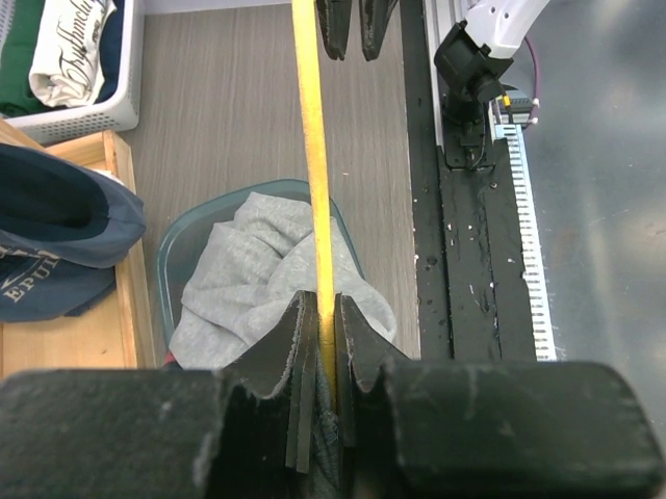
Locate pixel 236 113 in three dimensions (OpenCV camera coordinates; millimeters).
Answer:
(-162, -230, 677)

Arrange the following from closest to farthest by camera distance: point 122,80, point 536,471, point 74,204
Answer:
point 536,471 → point 74,204 → point 122,80

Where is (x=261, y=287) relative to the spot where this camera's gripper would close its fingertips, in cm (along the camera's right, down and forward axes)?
(-7.5, 2.0, 29.2)

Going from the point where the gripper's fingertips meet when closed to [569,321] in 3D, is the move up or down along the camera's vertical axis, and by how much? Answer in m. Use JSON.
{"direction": "down", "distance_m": 0.073}

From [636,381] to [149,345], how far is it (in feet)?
2.061

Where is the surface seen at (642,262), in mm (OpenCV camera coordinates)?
(414, 14, 542)

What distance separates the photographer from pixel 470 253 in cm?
56.7

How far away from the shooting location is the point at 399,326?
0.546m

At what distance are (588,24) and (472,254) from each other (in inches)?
17.72

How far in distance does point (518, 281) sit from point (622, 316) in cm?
13.6

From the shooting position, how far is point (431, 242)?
596mm

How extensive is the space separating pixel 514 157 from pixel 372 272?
10.84 inches

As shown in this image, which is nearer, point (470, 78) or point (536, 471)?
point (536, 471)

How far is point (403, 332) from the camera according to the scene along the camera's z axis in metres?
0.545

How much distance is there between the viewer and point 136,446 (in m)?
0.030

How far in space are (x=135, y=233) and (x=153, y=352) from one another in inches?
7.12

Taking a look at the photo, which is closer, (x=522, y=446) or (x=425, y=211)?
(x=522, y=446)

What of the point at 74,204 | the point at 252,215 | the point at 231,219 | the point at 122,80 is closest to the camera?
the point at 74,204

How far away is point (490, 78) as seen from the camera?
505 mm

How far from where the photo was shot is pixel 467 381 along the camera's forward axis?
0.110ft

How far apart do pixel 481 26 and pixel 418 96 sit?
0.187 metres

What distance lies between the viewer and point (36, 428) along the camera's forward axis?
31 mm

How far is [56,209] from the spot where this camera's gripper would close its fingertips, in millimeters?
348

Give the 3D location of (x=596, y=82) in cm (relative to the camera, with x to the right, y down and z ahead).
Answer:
(41.0, -26.4, 63.0)

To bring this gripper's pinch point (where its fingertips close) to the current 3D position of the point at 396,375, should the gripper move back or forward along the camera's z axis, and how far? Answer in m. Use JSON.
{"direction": "back", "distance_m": 0.114}

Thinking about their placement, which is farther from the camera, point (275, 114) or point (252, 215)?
point (275, 114)

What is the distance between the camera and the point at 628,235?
555mm
